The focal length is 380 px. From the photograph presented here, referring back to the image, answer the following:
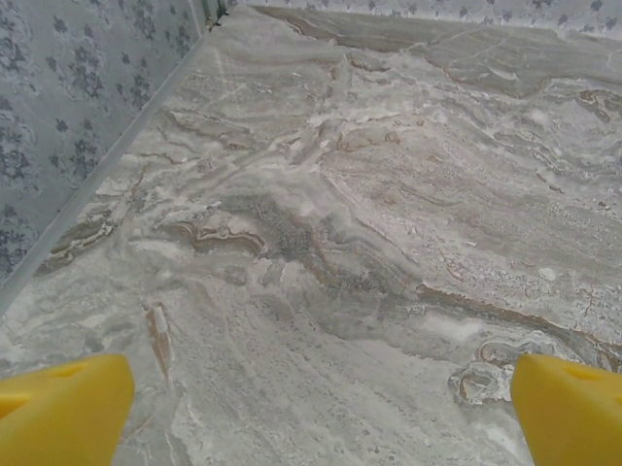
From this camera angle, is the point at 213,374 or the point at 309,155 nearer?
the point at 213,374

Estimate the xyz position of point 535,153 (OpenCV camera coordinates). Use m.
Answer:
(0.189, -0.069, 0.325)

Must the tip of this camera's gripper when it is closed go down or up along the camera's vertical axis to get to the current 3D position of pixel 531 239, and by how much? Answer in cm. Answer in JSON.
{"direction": "up", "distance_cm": 3.1}

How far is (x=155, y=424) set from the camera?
21.6cm

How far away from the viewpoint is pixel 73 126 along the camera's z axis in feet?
1.218

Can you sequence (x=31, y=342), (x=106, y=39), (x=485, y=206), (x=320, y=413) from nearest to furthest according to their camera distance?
(x=320, y=413)
(x=31, y=342)
(x=485, y=206)
(x=106, y=39)

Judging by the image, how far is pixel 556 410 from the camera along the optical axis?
0.253 ft

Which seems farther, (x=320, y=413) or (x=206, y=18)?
(x=206, y=18)

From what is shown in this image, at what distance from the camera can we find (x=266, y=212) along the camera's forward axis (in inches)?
11.85

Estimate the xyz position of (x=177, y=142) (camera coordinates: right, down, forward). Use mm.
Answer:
(-129, -85, 353)

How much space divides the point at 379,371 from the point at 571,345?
120mm

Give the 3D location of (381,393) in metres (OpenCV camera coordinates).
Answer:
(0.038, 0.093, 0.220)

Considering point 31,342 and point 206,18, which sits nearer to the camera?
point 31,342

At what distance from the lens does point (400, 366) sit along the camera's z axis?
9.00 inches

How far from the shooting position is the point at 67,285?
270 mm

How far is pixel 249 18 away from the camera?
48.4cm

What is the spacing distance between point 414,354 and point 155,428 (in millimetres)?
157

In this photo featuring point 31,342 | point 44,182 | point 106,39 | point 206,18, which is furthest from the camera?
point 206,18

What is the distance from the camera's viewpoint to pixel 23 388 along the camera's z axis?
73 mm

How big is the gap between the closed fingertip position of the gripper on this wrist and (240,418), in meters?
0.149

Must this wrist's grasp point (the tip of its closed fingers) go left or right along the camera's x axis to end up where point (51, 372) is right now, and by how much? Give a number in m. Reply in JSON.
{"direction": "left", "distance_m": 0.058}

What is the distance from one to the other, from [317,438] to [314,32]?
433 millimetres

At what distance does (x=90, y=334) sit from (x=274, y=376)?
12.6 centimetres

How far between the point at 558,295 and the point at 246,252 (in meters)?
0.215

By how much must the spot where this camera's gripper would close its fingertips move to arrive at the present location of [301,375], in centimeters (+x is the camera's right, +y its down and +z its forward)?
(-1.0, 5.0, 13.6)

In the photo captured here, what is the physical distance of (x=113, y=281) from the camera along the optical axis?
27.1cm

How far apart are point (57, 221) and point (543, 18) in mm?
592
